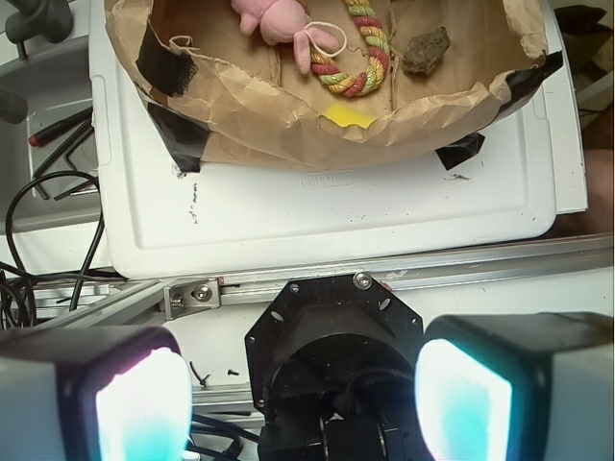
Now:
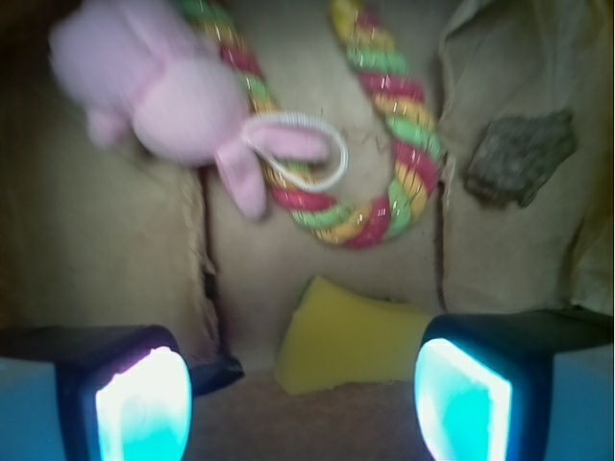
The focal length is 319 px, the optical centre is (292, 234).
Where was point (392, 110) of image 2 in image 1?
[368, 33]
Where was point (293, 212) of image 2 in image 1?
[321, 77]
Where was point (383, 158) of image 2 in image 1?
[365, 59]
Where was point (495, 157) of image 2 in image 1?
[412, 50]
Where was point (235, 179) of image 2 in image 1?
[300, 50]
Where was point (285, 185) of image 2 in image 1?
[319, 60]
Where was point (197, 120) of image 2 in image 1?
[289, 19]
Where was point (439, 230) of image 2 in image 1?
[392, 95]
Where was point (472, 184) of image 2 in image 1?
[405, 68]
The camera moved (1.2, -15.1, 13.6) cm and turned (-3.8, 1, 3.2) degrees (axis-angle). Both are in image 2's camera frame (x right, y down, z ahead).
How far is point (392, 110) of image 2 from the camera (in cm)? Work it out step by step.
In image 1: (368, 33)
Lens distortion: too large to triangulate
Depth ~ 12.5 cm
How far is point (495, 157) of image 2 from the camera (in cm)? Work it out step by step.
In image 1: (412, 50)
Lens distortion: too large to triangulate
Depth ~ 11.7 cm
